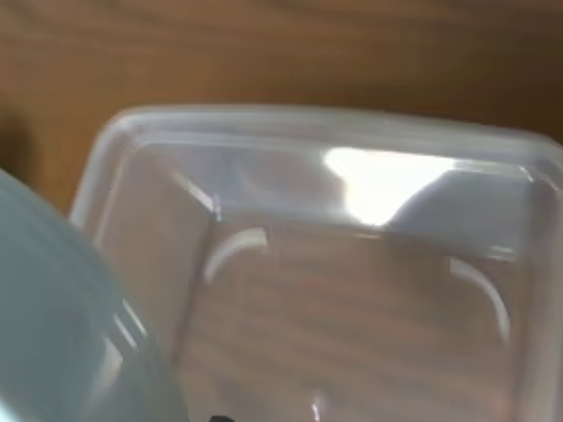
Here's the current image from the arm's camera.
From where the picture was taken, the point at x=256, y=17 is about 15.4 inches away.
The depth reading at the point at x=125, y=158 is 10.6 inches.
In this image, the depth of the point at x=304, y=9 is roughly 15.1 inches.
